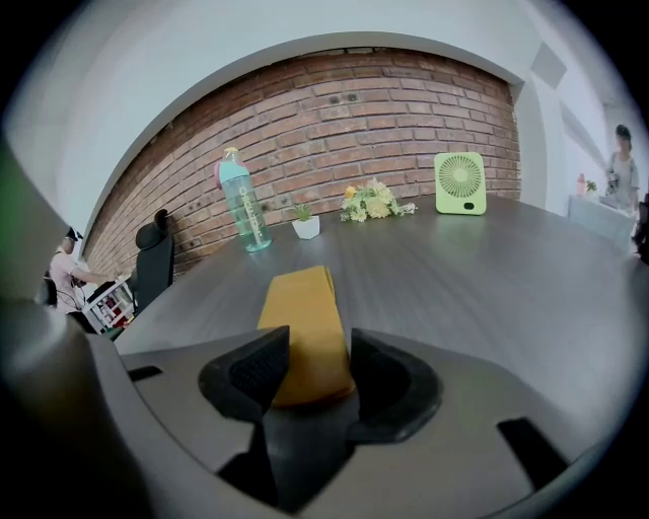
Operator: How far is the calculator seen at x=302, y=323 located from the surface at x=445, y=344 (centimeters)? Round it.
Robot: about 11 centimeters
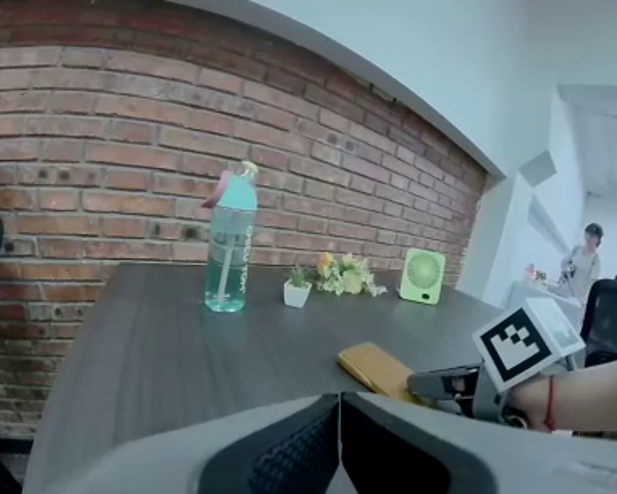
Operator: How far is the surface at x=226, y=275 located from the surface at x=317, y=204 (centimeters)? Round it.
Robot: about 47 centimeters
